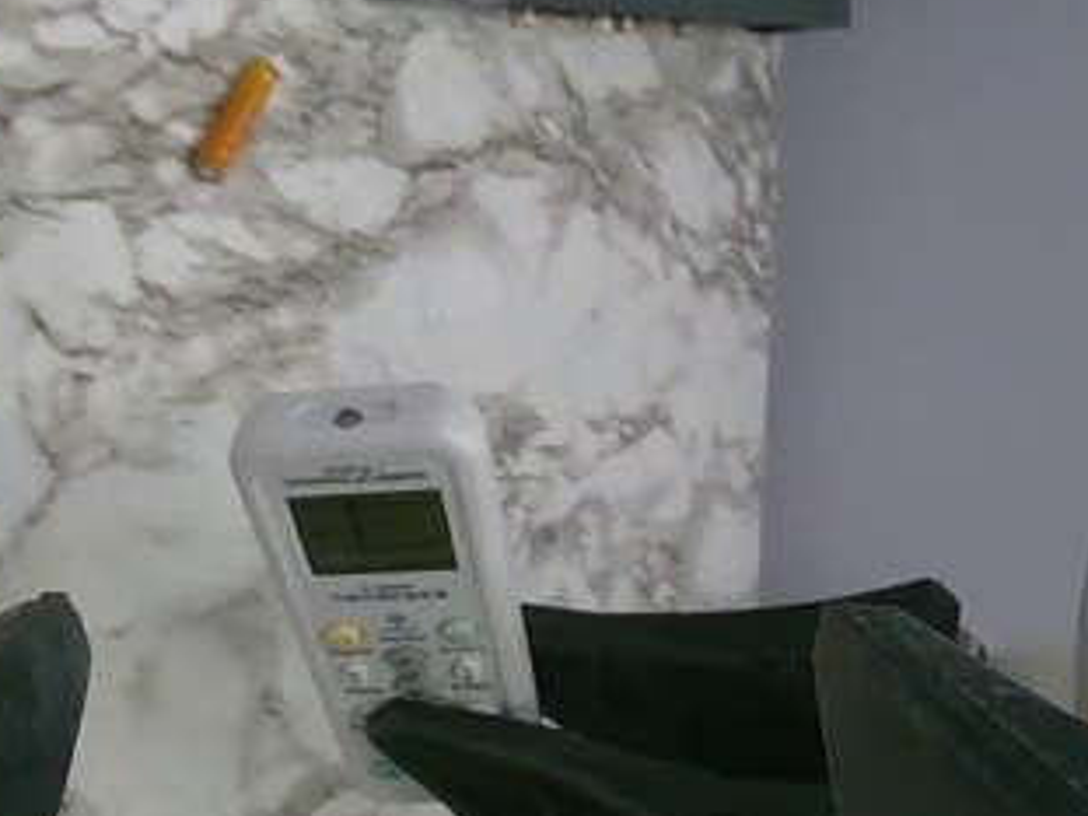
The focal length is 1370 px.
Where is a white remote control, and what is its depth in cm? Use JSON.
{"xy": [372, 492], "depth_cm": 26.2}
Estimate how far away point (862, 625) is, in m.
0.134
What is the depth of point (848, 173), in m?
0.846
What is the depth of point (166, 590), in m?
0.396
